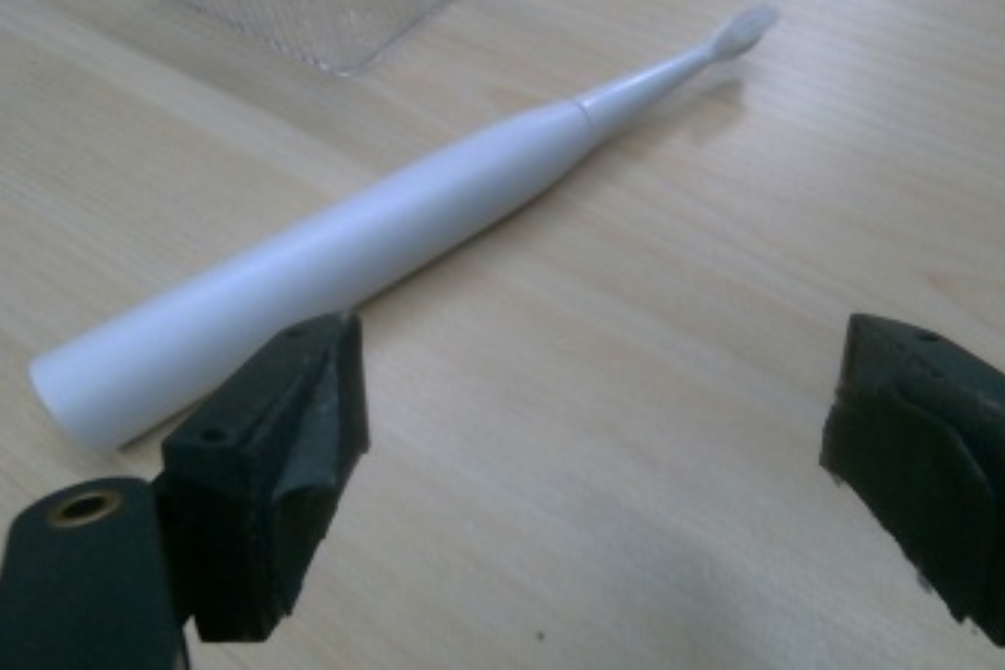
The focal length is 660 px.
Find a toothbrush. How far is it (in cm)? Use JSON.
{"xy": [120, 379], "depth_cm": 14.7}
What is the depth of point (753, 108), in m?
0.220
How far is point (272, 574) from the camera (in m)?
0.068
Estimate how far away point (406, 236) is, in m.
0.171
